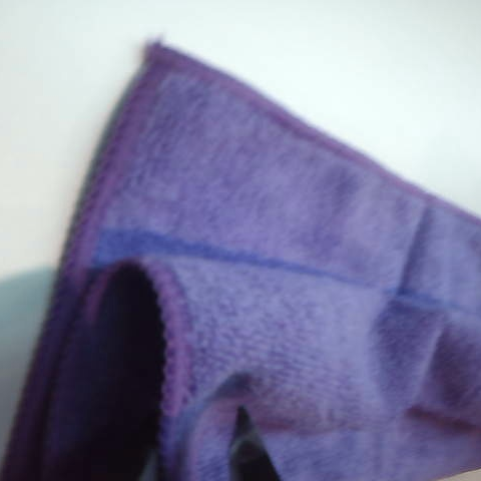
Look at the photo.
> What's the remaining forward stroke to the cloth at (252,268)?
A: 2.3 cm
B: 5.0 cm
B
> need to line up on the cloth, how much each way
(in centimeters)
right: 1.1 cm and up: 0.7 cm
